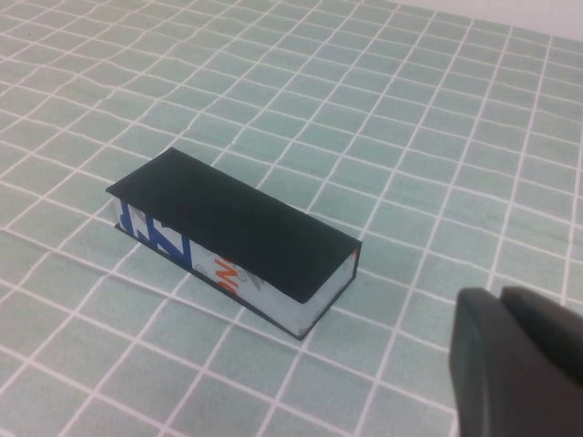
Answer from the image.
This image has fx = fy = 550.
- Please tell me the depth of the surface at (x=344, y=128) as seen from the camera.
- Roughly 51.6 cm from the viewpoint.
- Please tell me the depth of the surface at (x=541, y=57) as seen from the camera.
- Roughly 63.7 cm from the viewpoint.
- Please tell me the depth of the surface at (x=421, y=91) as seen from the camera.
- Roughly 57.2 cm from the viewpoint.
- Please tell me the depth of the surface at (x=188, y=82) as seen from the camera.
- Roughly 56.7 cm from the viewpoint.
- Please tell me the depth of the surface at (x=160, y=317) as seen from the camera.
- Roughly 35.1 cm from the viewpoint.
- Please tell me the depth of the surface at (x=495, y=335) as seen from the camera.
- Roughly 9.3 cm from the viewpoint.
